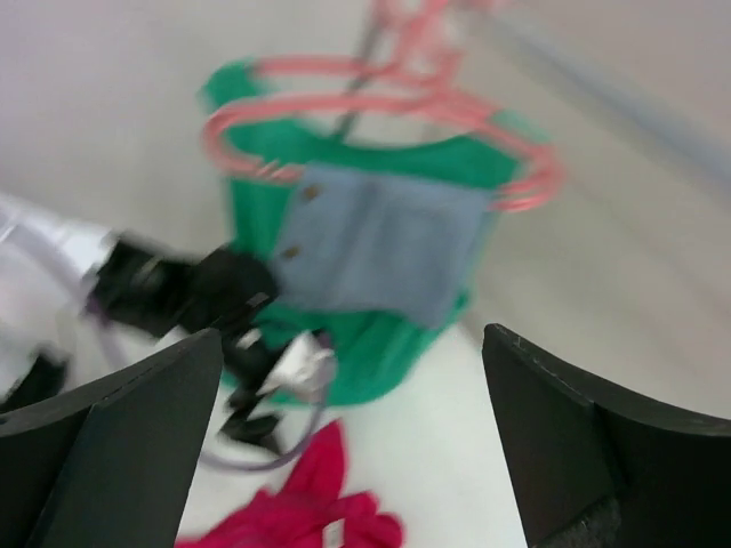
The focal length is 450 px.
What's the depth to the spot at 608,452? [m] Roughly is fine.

About 0.07 metres from the camera.

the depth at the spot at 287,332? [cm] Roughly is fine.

I'd say 75 centimetres.

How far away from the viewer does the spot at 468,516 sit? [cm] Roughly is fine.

Somewhere near 68 centimetres.

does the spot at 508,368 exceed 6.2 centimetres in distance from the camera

yes

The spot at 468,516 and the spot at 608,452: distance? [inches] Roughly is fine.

It comes to 28 inches.

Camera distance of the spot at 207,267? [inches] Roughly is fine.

Somewhere near 17 inches.

